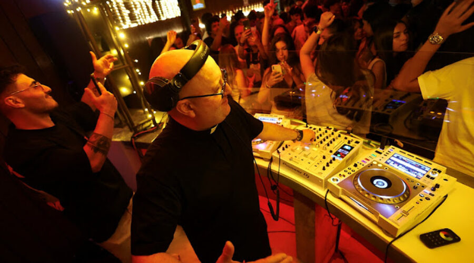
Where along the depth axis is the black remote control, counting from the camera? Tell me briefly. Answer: 67.7cm.
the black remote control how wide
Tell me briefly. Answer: Around 4.2cm, I'd say.
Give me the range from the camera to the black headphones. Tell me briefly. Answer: It's roughly 62.3cm from the lens.
